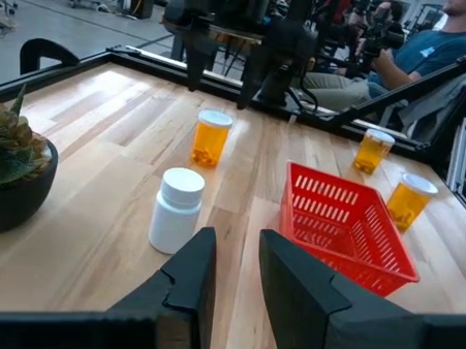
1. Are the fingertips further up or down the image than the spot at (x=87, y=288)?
The fingertips are further up in the image.
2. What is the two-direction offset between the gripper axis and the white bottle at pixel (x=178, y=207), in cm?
You'd move 3.7 centimetres left and 5.1 centimetres down.
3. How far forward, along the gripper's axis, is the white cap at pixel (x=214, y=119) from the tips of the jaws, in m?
0.332 metres along the approach axis.
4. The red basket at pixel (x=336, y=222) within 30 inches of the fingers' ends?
Yes
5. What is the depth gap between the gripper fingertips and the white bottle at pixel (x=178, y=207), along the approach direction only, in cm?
15.4 centimetres.
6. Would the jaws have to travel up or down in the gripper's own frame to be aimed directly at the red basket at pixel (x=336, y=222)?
Move the gripper down.
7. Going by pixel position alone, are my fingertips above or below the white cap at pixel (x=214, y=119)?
The fingertips appear below the white cap at pixel (x=214, y=119) in the image.
